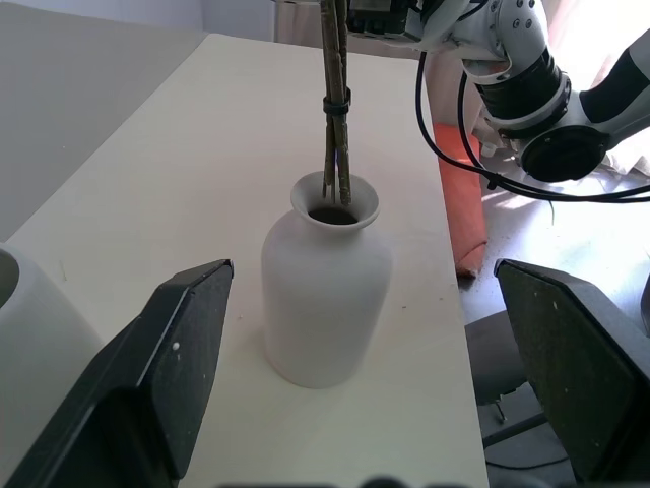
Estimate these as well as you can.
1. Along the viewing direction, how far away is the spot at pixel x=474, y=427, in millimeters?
259 millimeters.
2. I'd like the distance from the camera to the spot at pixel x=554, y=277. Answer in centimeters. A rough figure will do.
8 centimeters.
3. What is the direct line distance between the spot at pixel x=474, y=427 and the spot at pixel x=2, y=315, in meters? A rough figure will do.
0.26 meters.
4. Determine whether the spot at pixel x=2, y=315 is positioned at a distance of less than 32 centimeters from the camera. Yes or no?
Yes.
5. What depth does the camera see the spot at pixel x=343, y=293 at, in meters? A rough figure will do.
0.20 meters.
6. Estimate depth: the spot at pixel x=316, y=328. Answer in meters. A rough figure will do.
0.22 meters.
